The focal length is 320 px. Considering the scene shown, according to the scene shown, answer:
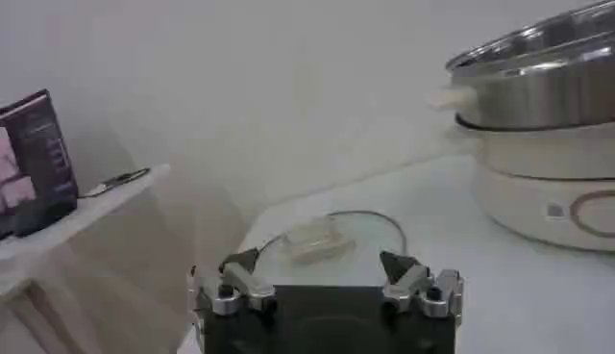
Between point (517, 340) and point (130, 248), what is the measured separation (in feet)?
3.37

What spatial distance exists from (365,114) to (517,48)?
312 millimetres

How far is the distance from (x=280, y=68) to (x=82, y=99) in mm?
533

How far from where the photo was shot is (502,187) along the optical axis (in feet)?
1.25

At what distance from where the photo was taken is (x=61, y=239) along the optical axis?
0.45 metres

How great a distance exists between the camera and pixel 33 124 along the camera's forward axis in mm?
759

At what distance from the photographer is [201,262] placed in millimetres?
971

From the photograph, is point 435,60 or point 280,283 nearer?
point 280,283

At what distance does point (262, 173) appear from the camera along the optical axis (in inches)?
32.28

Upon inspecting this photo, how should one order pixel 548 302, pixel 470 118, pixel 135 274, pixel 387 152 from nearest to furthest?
pixel 548 302
pixel 470 118
pixel 387 152
pixel 135 274

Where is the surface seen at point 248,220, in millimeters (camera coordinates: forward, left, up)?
(886, 159, -121)

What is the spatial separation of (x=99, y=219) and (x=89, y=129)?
453mm

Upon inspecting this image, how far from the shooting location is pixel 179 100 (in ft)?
2.53

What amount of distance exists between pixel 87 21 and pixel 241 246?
0.63 m

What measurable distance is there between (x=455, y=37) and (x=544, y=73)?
16.17 inches

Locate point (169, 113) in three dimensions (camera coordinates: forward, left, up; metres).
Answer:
(0.788, 0.339, 0.160)

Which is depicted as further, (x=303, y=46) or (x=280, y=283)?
(x=303, y=46)

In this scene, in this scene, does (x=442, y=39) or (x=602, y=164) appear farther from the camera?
(x=442, y=39)

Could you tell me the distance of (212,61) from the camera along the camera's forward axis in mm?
722

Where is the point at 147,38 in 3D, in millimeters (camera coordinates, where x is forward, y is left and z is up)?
(723, 363, 317)

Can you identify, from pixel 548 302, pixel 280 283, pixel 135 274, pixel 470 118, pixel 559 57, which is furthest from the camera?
pixel 135 274

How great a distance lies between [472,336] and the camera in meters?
0.31

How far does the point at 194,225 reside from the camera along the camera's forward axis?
921 millimetres
